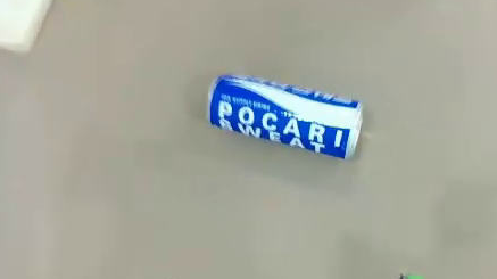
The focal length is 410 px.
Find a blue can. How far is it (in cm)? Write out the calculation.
Position in the image: (317, 122)
Opposite edges: (210, 95), (359, 132)
Apparent size = √((359 − 210)² + (132 − 95)²) = 154 px
Actual size ≈ 13.3 cm
Depth = focal length × actual size ÷ apparent size = 410 × 13.3 ÷ 154 = 35.4 cm
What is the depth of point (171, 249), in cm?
39.7
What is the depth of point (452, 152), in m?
0.364
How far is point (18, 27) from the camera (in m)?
0.442
